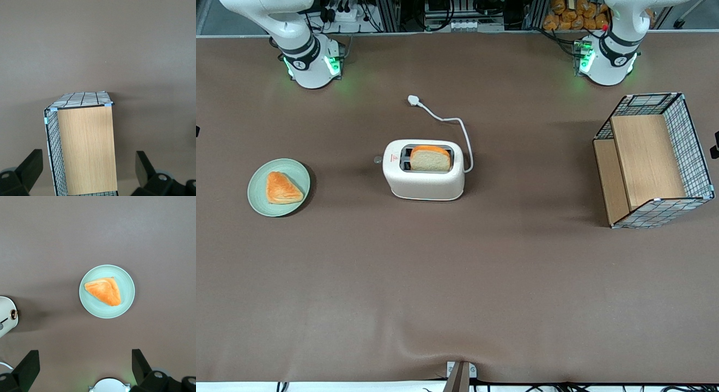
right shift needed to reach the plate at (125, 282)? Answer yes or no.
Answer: yes
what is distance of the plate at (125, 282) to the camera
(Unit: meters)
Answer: 0.570 meters
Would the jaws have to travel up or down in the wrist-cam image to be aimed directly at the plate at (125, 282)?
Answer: up
